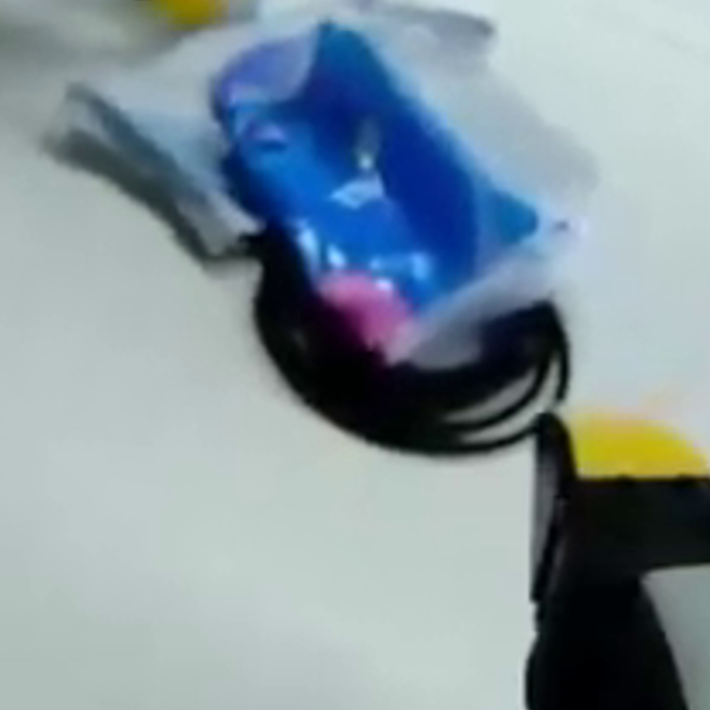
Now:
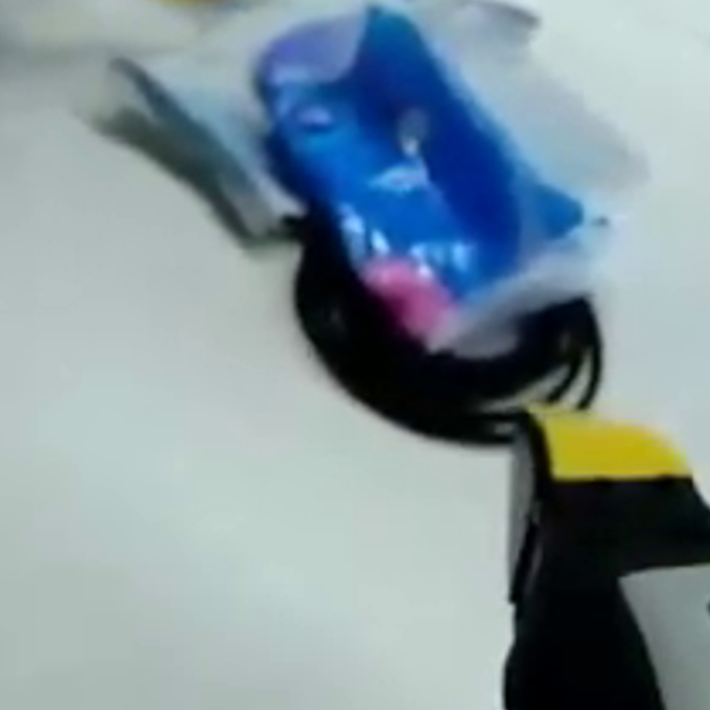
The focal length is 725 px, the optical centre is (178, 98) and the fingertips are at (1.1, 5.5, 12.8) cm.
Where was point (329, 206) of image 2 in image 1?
[285, 222]
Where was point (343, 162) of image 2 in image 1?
[298, 178]
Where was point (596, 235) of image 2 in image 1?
[553, 239]
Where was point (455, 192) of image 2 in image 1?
[411, 204]
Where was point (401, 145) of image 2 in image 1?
[357, 159]
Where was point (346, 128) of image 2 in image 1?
[301, 145]
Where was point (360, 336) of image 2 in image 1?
[319, 350]
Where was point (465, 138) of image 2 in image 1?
[421, 150]
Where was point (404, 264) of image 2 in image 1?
[362, 277]
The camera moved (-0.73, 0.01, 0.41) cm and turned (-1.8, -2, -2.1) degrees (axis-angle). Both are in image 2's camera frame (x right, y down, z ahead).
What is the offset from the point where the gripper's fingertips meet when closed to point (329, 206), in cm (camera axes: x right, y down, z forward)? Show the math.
In image 1: (285, 222)
Lens distortion: too large to triangulate
Estimated depth: about 24.5 cm
Right of the camera: about 5.2 cm
Down from the camera: about 3.8 cm
Offset = (right, down, depth) - fingertips = (5.2, 3.8, 24.5) - (1.1, 5.5, 12.8) = (4.1, -1.7, 11.7) cm
If I closed now, would that point be between the fingertips? no
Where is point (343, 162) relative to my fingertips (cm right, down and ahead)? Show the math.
In image 1: (298, 178)
Lens distortion: small
Corrected for the turn = (298, 178) rotated by (1.8, 2, 2.1) degrees = (321, 160)
Parallax in x = 321 - 343 = -22 px
Pixels from centre = 321 - 178 = 143 px
Depth = (focal length * move right - pixels from centre * move ahead) / parallax = (725 * (-0.73) - 143 * 0.41) / (-22) = (-529.25 - 58.63) / (-22) = -587.88 / (-22) = 26.7 cm
Right of the camera = (x - centre x) * depth / focal length = (343 - 178) * 26.7 / 725 = 6.1 cm
Down from the camera = (y - centre y) * depth / focal length = (162 - 98) * 26.7 / 725 = 2.4 cm
Offset = (right, down, depth) - fingertips = (6.1, 2.4, 26.7) - (1.1, 5.5, 12.8) = (5.0, -3.1, 13.9) cm
If I closed now, would that point be between the fingertips? no
